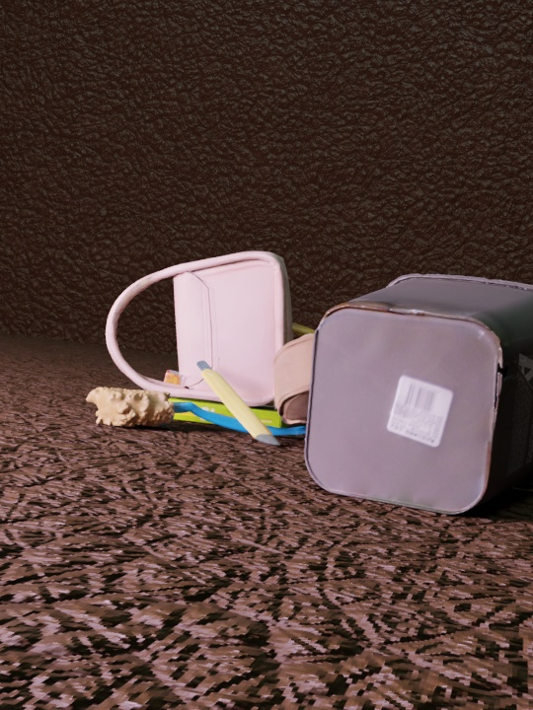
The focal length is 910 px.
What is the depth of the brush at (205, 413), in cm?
102.1
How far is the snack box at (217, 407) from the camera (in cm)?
114.6
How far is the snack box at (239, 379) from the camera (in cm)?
132.5
